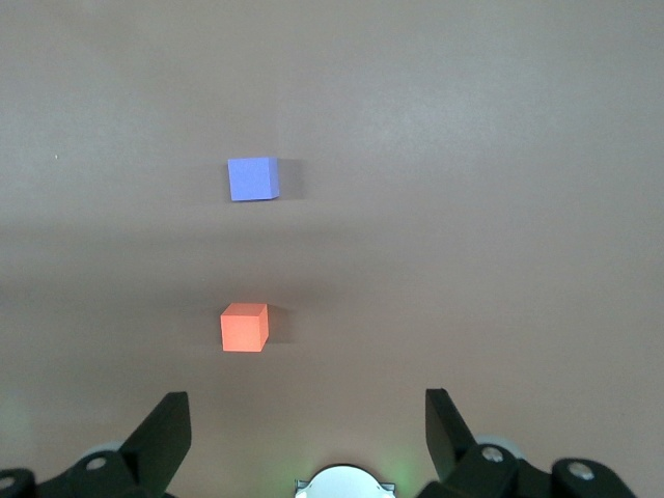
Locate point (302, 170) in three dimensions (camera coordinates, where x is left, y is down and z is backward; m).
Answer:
(0.050, -0.125, -0.627)

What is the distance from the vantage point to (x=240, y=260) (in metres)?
0.668

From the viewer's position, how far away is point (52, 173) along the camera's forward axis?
0.658 meters

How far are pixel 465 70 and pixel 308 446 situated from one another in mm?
686

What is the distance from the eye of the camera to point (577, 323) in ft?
2.124

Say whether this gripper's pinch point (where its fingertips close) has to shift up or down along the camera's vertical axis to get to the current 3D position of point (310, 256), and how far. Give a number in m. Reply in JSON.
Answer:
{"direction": "up", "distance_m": 0.050}

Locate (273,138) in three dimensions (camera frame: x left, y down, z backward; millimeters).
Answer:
(94, -173, -619)

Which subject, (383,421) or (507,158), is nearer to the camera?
(507,158)

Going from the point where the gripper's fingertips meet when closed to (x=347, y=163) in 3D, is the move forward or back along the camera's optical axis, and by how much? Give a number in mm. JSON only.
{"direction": "forward", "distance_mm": 455}

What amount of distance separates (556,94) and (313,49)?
0.358 meters

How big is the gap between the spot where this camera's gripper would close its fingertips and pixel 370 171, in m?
0.495

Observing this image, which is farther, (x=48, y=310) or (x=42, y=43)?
(x=48, y=310)

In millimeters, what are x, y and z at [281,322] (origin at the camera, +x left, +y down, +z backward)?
(90, 122, -687)

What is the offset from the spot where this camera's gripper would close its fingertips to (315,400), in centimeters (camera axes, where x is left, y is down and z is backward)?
(2.3, 20.9, -55.2)

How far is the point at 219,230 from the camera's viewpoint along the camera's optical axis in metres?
0.659

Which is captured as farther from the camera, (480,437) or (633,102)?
(480,437)

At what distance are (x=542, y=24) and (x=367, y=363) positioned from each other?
0.578 meters

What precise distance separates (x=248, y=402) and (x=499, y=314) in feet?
1.524

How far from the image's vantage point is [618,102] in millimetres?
571

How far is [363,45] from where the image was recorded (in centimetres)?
57.9

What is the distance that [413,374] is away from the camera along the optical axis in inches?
27.15

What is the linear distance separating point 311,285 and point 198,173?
25.7 centimetres

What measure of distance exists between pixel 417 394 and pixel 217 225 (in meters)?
0.448

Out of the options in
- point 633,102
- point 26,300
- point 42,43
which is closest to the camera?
point 633,102

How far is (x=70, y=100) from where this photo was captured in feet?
2.063

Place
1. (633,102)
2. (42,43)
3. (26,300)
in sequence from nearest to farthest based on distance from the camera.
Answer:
(633,102) → (42,43) → (26,300)

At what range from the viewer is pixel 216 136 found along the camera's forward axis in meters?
0.625
